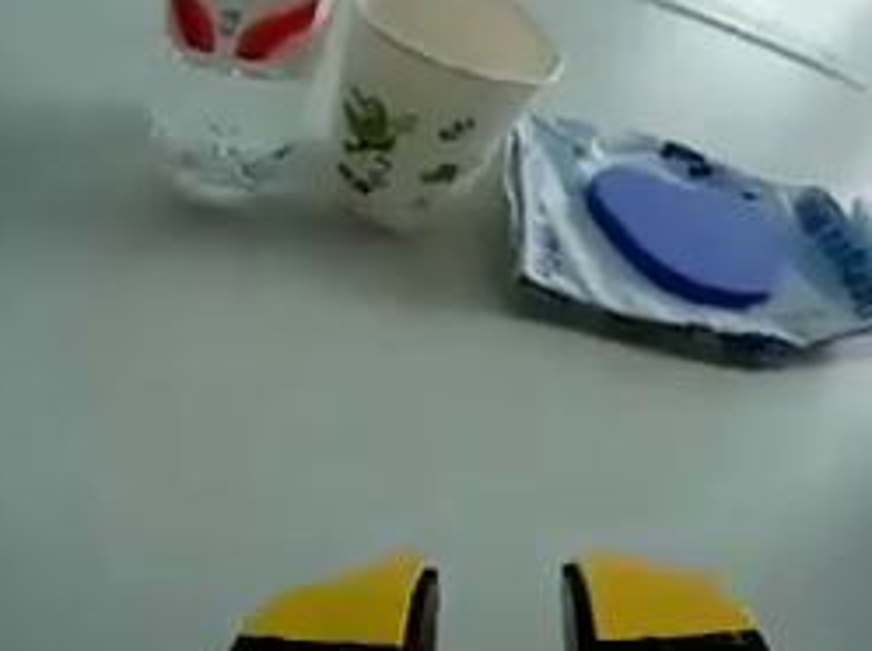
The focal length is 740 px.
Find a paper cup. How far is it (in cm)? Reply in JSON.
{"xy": [428, 96], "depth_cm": 22.3}
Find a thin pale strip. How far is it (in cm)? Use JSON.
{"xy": [723, 12], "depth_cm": 59.6}
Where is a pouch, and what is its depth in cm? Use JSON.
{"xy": [705, 229], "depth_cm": 33.1}
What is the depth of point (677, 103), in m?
0.44
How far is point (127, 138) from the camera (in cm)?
25.1
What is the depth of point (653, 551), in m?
0.22
